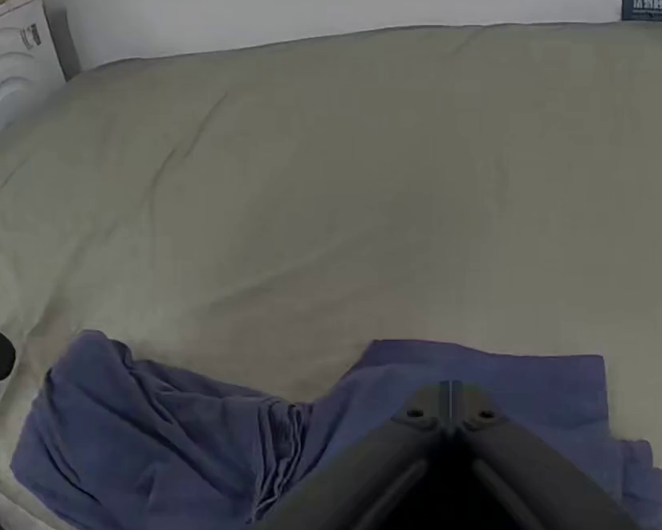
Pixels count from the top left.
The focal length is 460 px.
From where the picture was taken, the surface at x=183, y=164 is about 62.9 cm away.
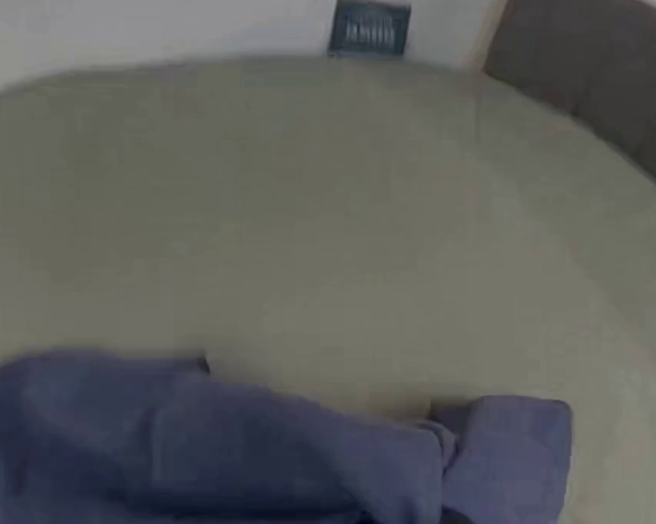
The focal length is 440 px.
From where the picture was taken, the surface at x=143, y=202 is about 37.2 cm away.
